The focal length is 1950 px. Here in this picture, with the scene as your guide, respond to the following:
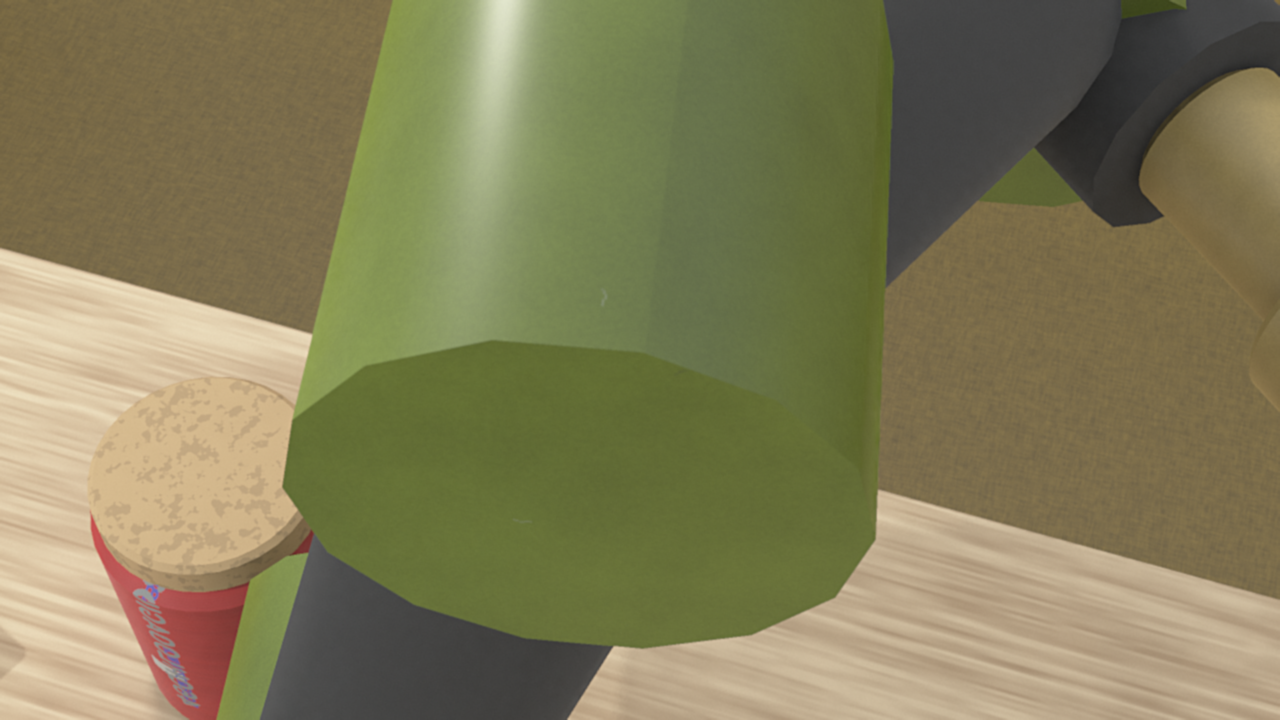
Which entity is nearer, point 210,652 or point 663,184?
point 663,184

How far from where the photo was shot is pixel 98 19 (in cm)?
206.6

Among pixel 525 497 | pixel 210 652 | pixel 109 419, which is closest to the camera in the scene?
pixel 525 497

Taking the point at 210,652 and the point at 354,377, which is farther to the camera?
the point at 210,652

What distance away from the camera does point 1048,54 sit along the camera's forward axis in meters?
0.428

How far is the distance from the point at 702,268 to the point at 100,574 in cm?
49.1

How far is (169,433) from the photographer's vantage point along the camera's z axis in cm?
60.5

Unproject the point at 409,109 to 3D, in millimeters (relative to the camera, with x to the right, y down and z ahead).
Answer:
(-36, -39, 303)

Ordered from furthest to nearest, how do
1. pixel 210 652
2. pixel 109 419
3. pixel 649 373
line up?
pixel 109 419
pixel 210 652
pixel 649 373

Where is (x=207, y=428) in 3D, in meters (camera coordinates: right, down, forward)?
(-0.135, 0.021, 0.607)

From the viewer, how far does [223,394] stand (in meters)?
0.614

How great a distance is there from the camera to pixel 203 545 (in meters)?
0.583

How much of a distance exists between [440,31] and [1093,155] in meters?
0.239

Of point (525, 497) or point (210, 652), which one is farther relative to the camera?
point (210, 652)

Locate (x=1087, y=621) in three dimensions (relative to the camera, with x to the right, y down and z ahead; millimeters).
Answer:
(162, 94, 703)

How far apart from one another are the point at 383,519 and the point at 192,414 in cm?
31.8

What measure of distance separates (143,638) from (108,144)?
4.671 ft

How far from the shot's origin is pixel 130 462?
23.60 inches

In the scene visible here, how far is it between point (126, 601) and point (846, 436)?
1.264ft

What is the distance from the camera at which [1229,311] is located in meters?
1.864

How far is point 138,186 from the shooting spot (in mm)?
1938

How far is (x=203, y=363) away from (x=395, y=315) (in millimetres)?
508

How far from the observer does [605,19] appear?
29.7 centimetres
